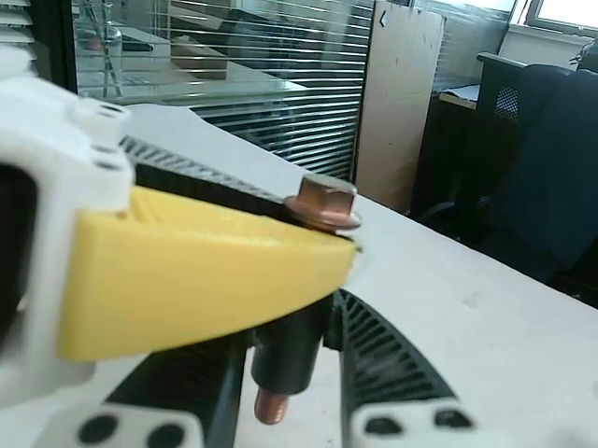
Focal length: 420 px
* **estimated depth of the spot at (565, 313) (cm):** 38.4
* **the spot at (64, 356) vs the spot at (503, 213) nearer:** spot at (64, 356)
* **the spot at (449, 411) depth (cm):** 7.8
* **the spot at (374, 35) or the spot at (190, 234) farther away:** spot at (374, 35)
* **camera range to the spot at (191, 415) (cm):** 7.9
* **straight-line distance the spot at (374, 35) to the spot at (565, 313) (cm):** 83.2
